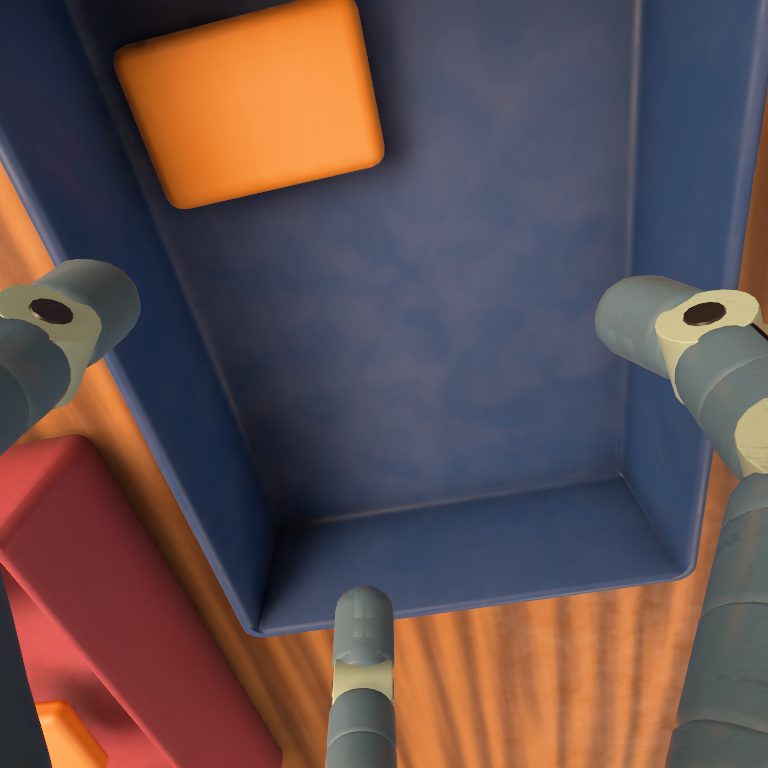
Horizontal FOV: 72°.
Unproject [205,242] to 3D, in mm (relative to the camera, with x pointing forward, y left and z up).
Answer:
(368, 123, 98)

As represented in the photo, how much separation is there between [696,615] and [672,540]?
0.930 feet

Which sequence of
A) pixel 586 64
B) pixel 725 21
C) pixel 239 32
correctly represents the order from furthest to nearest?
1. pixel 586 64
2. pixel 239 32
3. pixel 725 21

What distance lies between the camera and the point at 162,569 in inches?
20.68

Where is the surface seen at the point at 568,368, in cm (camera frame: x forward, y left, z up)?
(42.2, -14.6, 1.2)

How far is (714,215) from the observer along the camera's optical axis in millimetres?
270

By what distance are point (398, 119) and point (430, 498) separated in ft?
1.031

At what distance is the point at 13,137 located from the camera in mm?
238

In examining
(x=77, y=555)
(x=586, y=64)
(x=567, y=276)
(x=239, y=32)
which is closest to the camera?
(x=239, y=32)

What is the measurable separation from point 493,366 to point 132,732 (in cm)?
67.2

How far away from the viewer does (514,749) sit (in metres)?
0.736

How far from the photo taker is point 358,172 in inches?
13.64

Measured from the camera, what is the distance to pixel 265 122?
0.306 metres

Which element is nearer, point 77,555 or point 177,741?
point 77,555

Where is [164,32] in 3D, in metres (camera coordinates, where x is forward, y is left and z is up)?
(0.307, 0.126, 0.203)

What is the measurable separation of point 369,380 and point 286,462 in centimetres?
11.0

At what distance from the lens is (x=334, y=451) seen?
46.0 cm

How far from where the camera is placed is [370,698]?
13.9 centimetres

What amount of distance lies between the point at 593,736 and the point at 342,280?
0.721 metres

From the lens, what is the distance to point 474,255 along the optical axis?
1.232 ft

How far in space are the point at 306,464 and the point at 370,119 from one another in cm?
28.1

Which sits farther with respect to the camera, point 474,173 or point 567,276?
point 567,276

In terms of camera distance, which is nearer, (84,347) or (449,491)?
(84,347)
